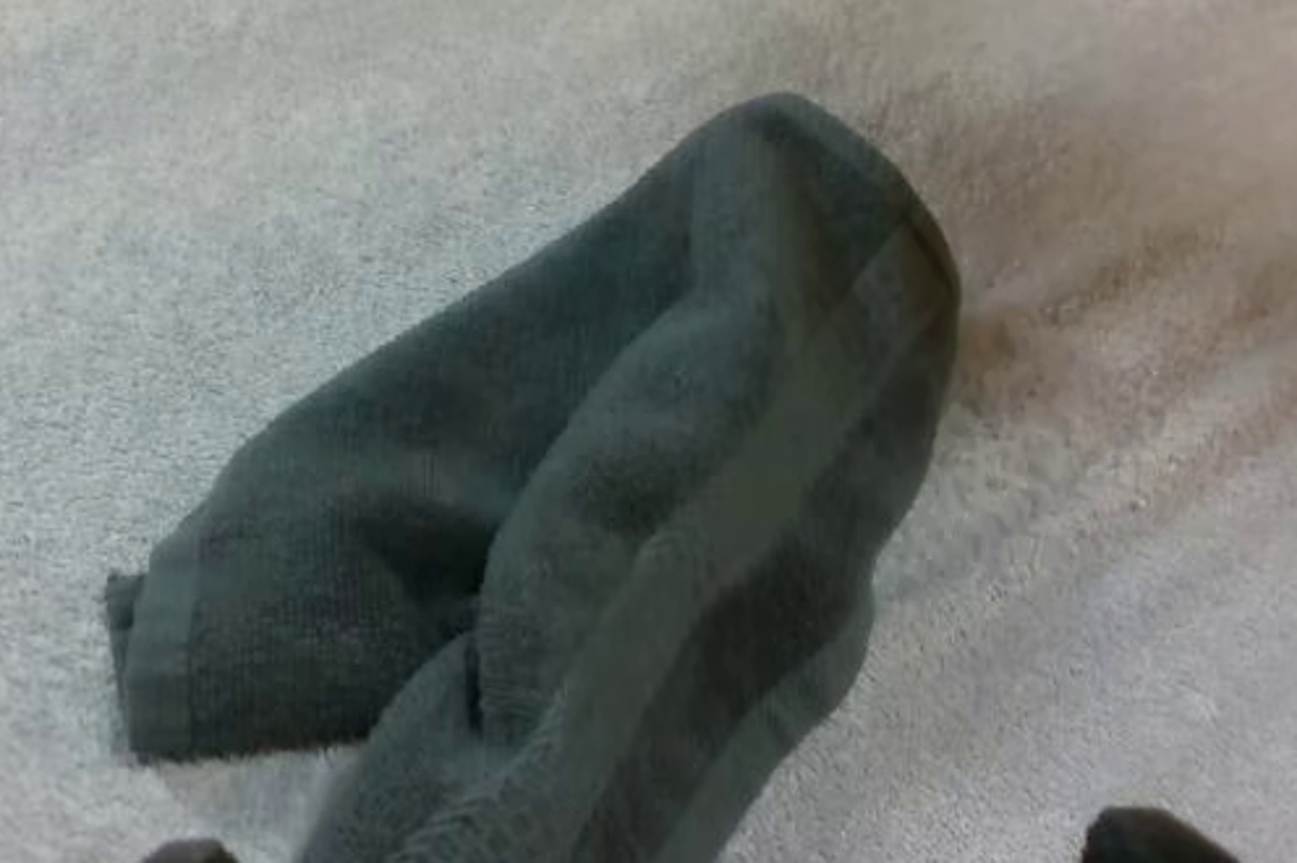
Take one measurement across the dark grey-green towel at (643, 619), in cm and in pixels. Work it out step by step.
Physical size ≈ 15.7 cm
Edges: (413, 330), (768, 776)
Size in the image = √((768 − 413)² + (776 − 330)²) = 570 px
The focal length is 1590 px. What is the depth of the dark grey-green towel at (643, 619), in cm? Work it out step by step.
Distance from the camera = focal length × physical size ÷ size in the image = 1590 × 15.7 ÷ 570 = 43.8 cm
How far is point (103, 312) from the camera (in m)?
0.443
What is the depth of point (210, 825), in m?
0.361
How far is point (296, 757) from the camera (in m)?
0.375
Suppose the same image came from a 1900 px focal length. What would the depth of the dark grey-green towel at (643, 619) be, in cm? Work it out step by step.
Distance from the camera = focal length × physical size ÷ size in the image = 1900 × 15.7 ÷ 570 = 52.3 cm
